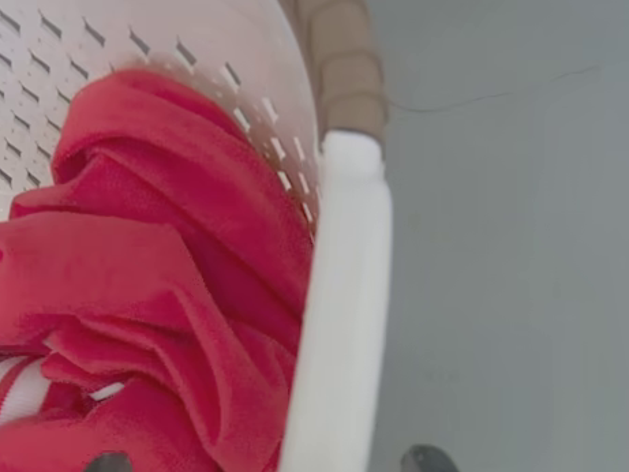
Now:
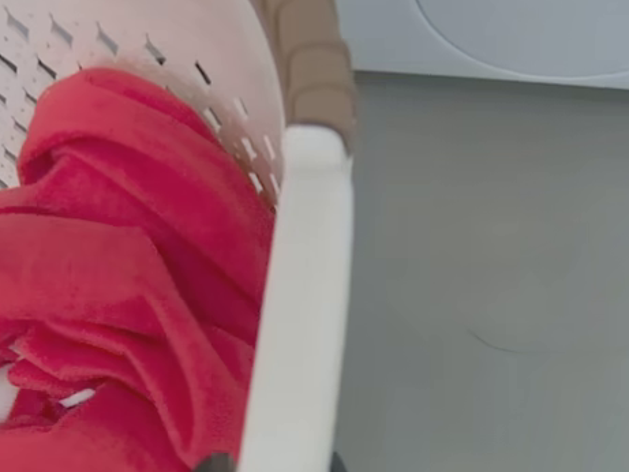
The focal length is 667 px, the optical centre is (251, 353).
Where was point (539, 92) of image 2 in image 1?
out of view
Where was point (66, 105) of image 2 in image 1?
moved
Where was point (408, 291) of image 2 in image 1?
hidden
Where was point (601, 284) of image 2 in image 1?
[469, 18]
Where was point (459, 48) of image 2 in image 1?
out of view
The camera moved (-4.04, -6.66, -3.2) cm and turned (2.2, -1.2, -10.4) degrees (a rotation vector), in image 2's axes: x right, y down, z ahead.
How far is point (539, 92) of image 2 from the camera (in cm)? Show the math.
Match in image 1: out of view, so can't triangulate
Depth by eye ~ 28.8 cm
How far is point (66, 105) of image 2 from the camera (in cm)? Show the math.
Match in image 1: it moved, so can't triangulate
Depth by eye ~ 14.9 cm
